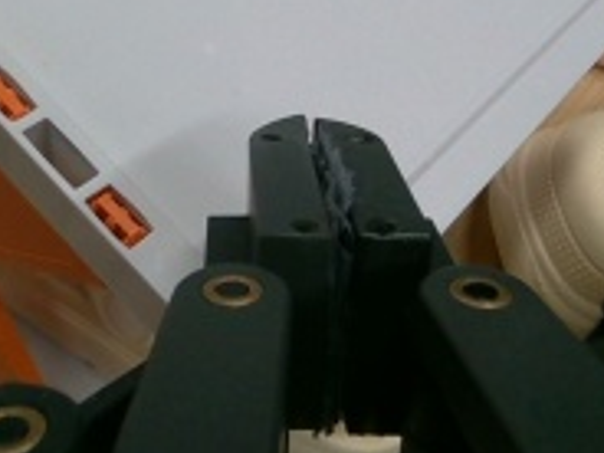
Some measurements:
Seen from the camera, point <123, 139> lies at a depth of 110 millimetres.
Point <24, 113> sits 103 millimetres from the camera.
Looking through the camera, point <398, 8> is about 145 millimetres away.
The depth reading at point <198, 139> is 115 millimetres.
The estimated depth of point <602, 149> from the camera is 304 millimetres.
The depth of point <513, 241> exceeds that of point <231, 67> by 189 millimetres.
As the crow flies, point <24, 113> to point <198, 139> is 28 millimetres.
